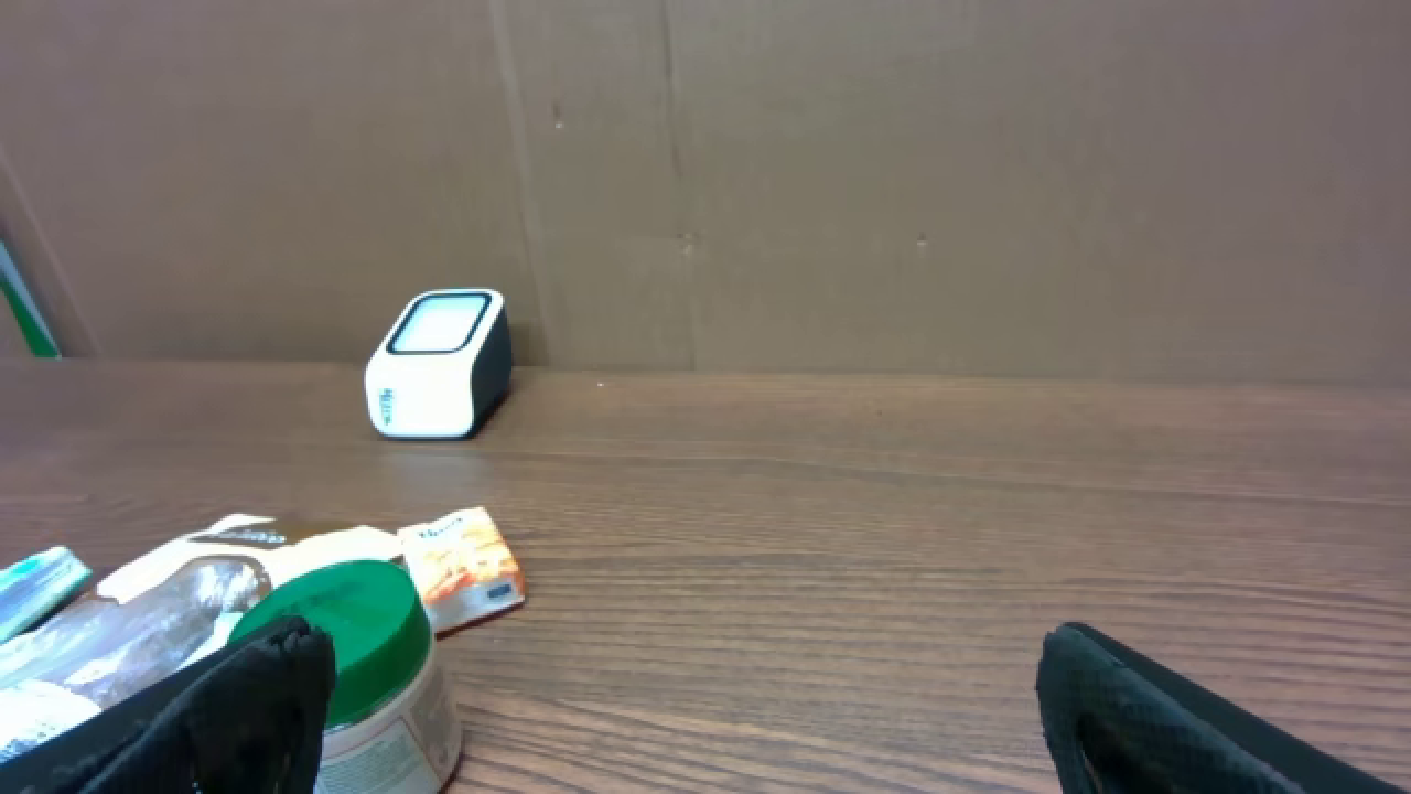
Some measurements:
To get the white barcode scanner sharp after focusing on the green-lidded jar, would the focus have to move farther out?

yes

If the gripper always grabs whichever remaining object is closest to the camera, would it grab the white barcode scanner earlier than the green-lidded jar?

no

Is a right pan the correct fix for the green-lidded jar being off-centre?

no

